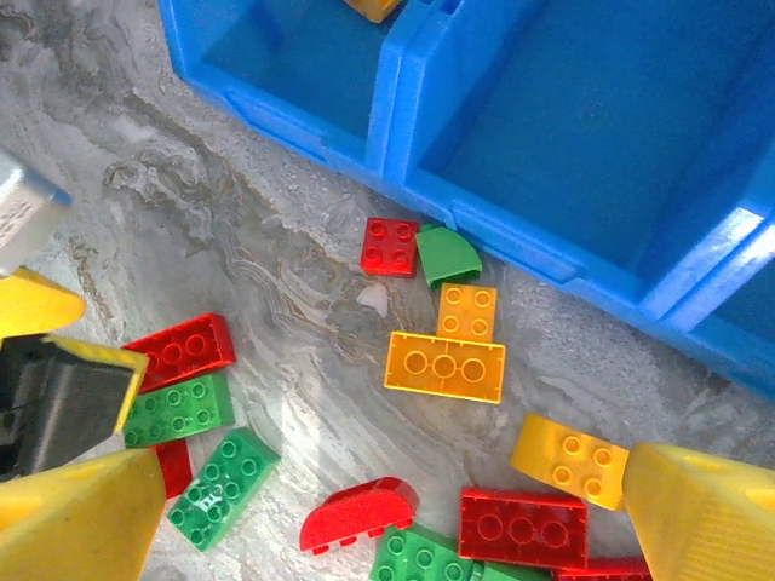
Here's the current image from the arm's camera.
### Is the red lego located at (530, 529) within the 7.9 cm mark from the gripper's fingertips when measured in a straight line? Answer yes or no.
No.

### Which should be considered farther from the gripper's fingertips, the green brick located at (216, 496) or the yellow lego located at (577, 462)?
green brick

